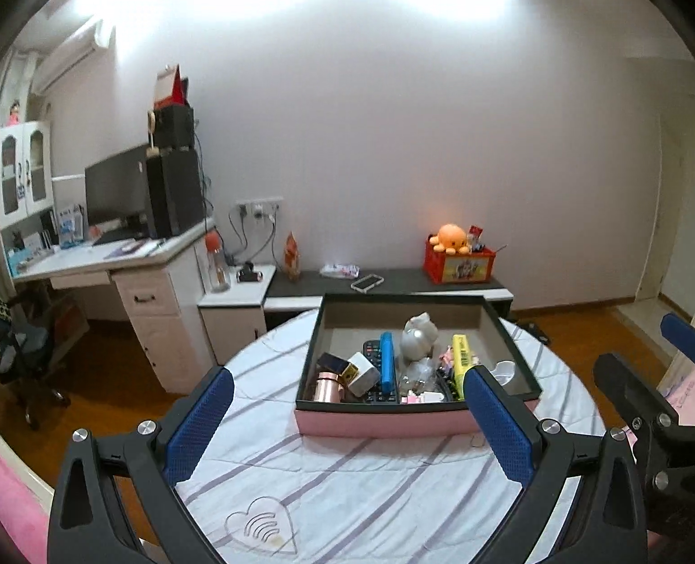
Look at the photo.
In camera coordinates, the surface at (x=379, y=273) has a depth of 138cm.
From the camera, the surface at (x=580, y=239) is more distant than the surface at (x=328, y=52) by 48cm.
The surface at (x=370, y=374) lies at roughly 31cm from the camera.
